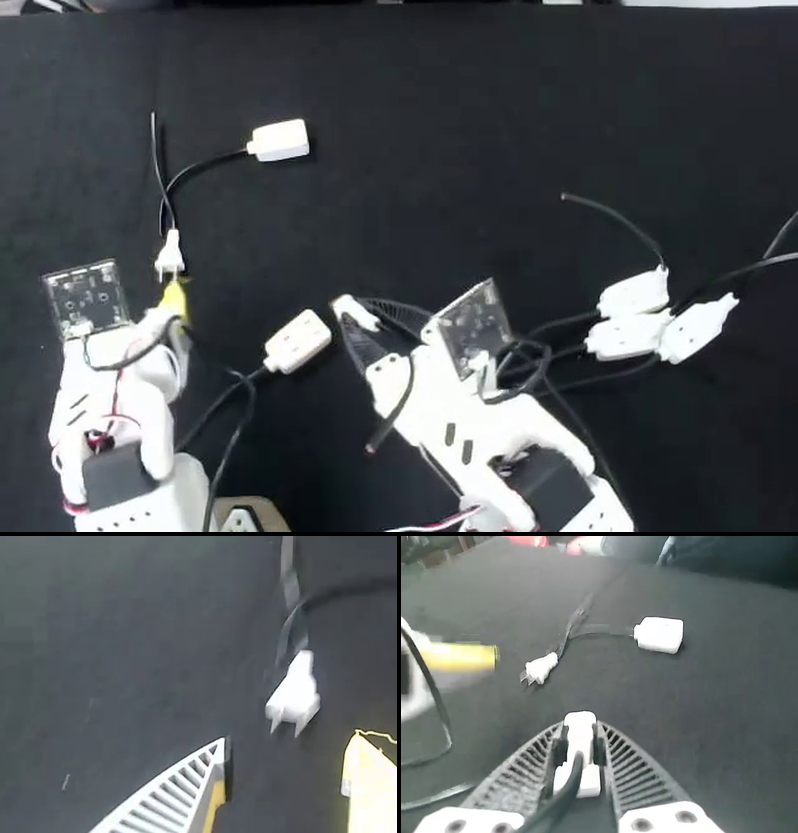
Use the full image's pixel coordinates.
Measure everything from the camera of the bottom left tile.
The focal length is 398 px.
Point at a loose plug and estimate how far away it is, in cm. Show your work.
Location: (294, 697)
Edge pixels: (279, 684), (318, 709)
Size in pixels = sqrt((318 - 279)^2 + (709 - 684)^2) = 46 px
Physical size: about 2.5 cm
Depth = focal length * physical size / size in pixels = 398 * 2.5 / 46 = 21.6 cm
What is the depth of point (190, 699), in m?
0.217
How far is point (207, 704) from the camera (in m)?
0.215
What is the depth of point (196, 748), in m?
0.203
